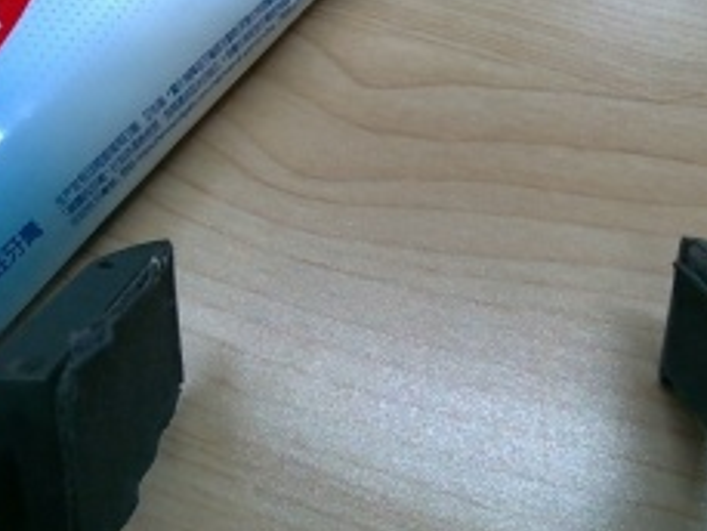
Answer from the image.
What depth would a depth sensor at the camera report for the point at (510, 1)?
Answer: 14.5 cm.
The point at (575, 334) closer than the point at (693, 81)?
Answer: Yes.
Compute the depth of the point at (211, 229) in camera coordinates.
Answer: 12.4 cm.
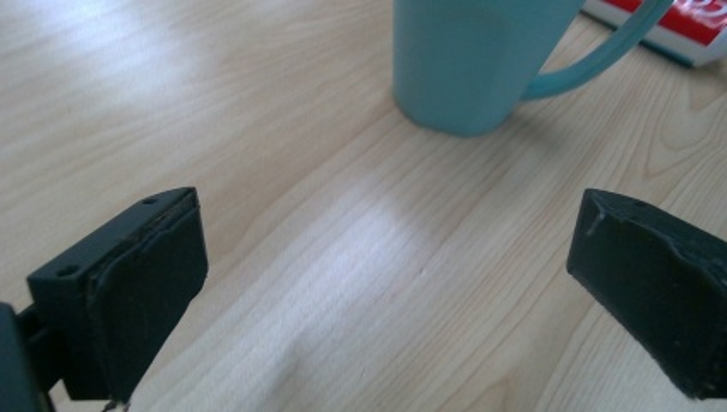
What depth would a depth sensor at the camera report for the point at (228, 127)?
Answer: 20.9 cm.
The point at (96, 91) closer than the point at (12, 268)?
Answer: No.
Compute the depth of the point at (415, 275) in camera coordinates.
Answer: 16.9 cm.
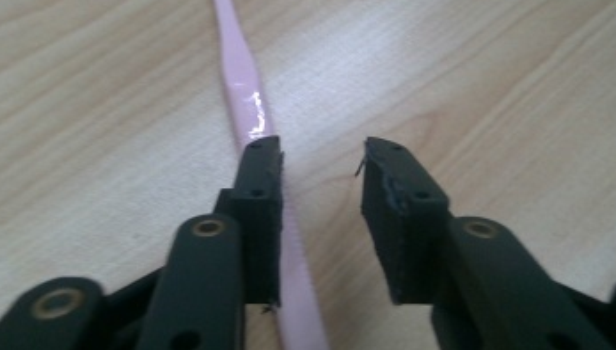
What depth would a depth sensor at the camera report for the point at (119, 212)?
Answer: 11.8 cm.
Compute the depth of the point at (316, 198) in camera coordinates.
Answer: 12.8 cm.
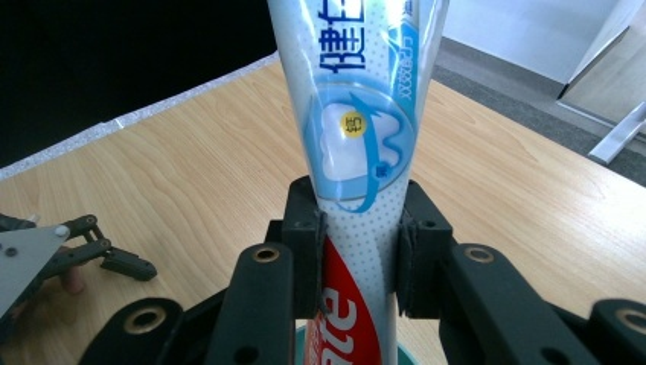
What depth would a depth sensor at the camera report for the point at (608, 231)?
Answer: 31.2 cm.
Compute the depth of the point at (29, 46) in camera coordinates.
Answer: 85.8 cm.
